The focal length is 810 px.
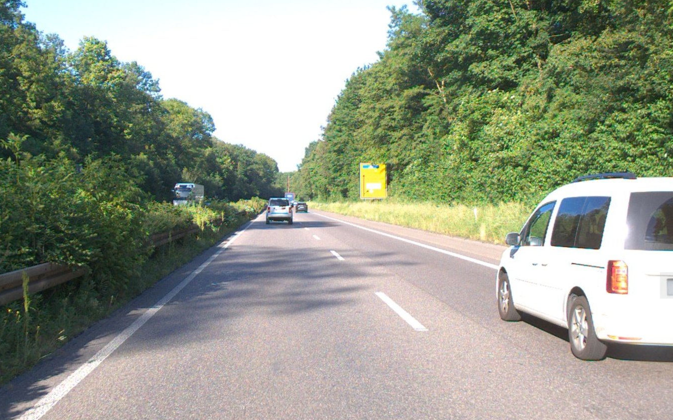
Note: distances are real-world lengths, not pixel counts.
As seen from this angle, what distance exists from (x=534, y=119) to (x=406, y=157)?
36359 millimetres

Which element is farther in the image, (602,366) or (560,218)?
(560,218)

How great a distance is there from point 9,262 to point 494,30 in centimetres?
4146

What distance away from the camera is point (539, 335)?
9633mm

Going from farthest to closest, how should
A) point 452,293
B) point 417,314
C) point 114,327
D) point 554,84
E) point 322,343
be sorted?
point 554,84, point 452,293, point 417,314, point 114,327, point 322,343

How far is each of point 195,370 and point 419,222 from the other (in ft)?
138

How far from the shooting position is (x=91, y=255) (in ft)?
33.3

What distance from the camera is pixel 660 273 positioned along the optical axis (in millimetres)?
6936

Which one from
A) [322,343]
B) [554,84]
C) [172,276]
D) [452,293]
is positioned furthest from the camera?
[554,84]

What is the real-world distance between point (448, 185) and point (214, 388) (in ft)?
167

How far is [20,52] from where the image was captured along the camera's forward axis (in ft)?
249

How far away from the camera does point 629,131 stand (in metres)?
27.7

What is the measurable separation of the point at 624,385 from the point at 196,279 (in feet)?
33.4

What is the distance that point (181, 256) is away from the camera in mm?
20410

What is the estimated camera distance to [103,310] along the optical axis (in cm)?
1056

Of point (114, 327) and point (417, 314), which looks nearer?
point (114, 327)

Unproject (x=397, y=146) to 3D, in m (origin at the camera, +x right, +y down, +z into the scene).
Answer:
(5.99, -5.93, 79.28)

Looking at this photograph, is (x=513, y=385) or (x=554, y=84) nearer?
(x=513, y=385)

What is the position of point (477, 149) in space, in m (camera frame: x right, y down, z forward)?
(8.41, -3.46, 48.51)

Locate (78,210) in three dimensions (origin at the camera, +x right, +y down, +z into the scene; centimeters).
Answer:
(-358, 0, 1107)

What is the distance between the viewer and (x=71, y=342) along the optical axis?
871cm

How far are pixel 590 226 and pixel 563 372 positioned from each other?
1608 mm

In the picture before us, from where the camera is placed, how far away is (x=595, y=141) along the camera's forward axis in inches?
1209
